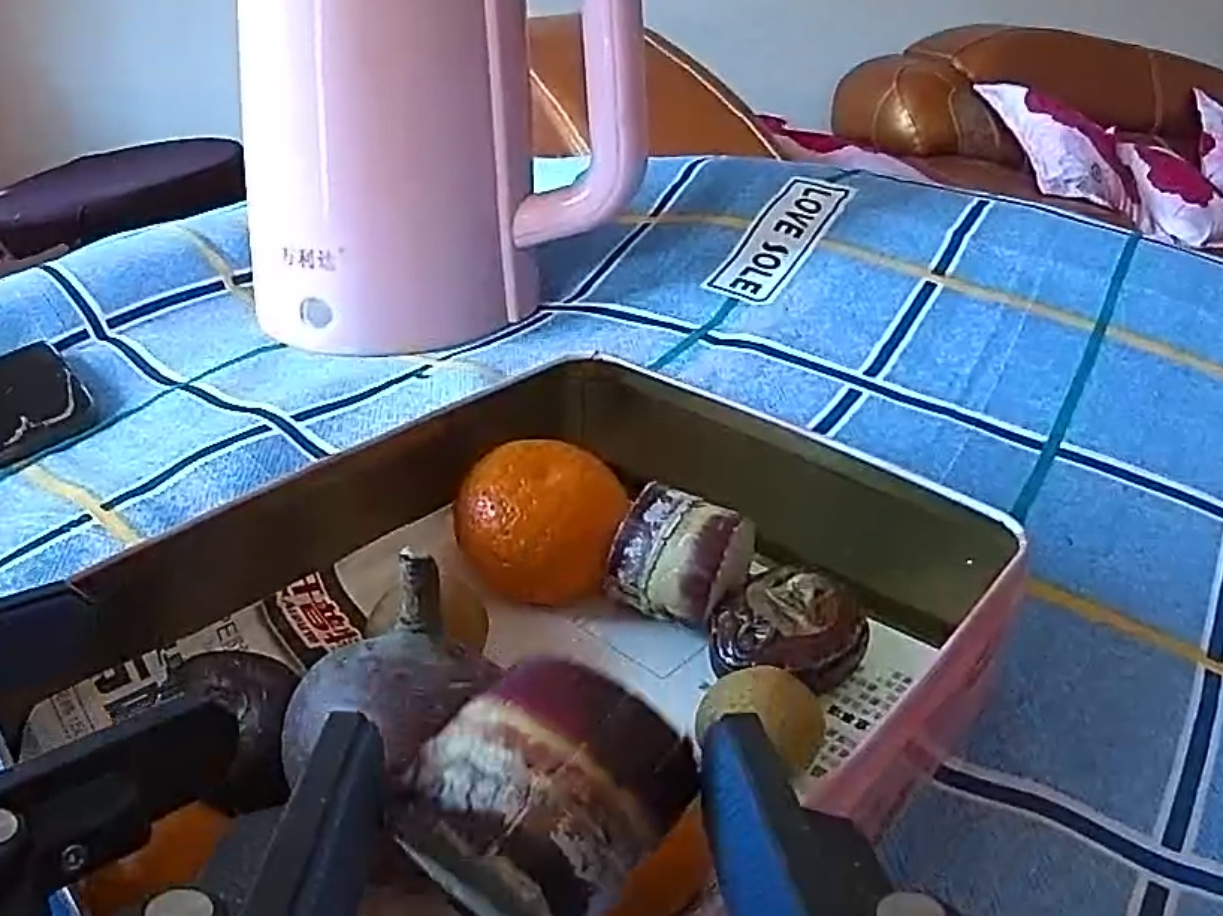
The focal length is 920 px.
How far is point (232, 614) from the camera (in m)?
0.229
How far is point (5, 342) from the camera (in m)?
0.384
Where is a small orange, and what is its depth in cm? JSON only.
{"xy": [537, 511], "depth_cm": 23.2}
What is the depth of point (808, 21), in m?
2.233
